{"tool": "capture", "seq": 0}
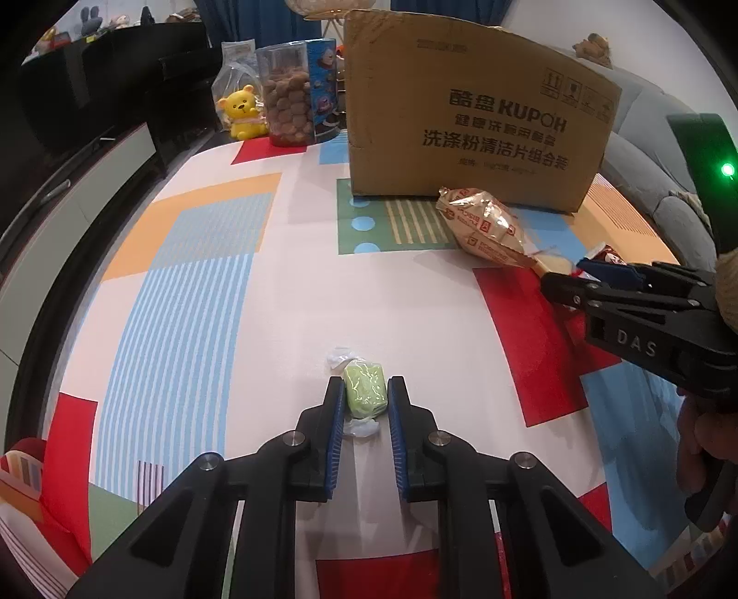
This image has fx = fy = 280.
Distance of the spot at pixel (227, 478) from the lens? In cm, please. about 6.3 centimeters
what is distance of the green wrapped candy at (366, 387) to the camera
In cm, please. about 11.8 centimeters
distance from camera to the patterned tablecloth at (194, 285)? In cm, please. about 17.0 centimeters
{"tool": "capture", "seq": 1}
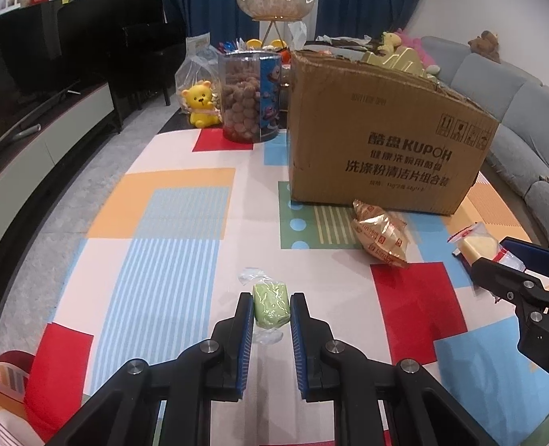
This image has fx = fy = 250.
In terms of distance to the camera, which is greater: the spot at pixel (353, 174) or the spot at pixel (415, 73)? the spot at pixel (415, 73)
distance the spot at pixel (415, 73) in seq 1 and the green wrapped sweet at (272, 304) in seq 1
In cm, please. about 44.4 centimeters
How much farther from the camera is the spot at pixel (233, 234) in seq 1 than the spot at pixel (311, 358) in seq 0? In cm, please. 10.5 centimeters
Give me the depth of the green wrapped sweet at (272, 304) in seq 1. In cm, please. about 11.5 centimeters
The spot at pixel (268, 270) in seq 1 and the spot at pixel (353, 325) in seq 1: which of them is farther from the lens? the spot at pixel (268, 270) in seq 1
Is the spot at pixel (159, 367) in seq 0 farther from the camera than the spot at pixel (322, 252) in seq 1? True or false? false
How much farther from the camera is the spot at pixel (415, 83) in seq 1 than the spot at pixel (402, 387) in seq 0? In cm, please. 17.1 centimeters
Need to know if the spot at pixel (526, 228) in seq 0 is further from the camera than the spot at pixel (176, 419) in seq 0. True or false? true
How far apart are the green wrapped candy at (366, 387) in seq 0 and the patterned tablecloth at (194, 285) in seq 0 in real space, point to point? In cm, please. about 13.9 centimeters
